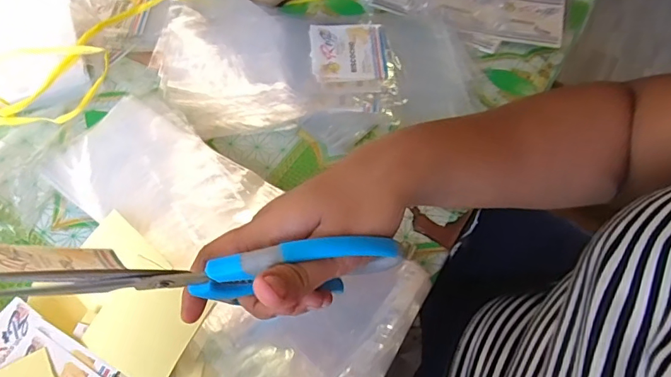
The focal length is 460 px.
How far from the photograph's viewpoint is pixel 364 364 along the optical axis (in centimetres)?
30.9

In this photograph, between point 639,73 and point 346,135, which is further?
point 639,73

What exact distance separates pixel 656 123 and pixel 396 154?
17.8 cm

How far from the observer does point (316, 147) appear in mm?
433

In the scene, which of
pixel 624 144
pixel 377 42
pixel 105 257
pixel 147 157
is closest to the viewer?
pixel 105 257

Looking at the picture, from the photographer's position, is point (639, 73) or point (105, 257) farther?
point (639, 73)

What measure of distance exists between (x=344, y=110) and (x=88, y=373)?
0.308 meters

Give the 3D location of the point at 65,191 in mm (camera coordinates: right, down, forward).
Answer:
(-226, 3, 359)

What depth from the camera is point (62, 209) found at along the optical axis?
37.4cm

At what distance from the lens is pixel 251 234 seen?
0.238 metres

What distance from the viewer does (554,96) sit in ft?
1.090

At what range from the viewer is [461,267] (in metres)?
0.477

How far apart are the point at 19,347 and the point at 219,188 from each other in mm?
179

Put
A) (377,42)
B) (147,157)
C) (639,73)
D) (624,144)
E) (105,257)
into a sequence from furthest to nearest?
1. (639,73)
2. (377,42)
3. (147,157)
4. (624,144)
5. (105,257)

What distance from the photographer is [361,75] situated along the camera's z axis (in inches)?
18.15

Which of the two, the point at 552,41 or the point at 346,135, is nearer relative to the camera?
the point at 346,135

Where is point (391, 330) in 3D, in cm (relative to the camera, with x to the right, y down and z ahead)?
(3.6, 9.6, 31.9)

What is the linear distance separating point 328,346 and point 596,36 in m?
1.436

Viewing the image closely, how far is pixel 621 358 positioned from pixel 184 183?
0.297 metres

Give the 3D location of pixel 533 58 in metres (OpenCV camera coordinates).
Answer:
(0.208, -0.140, 0.518)

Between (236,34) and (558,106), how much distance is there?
1.029 feet

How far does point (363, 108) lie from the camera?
1.477 feet

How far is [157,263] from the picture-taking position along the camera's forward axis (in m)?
0.331
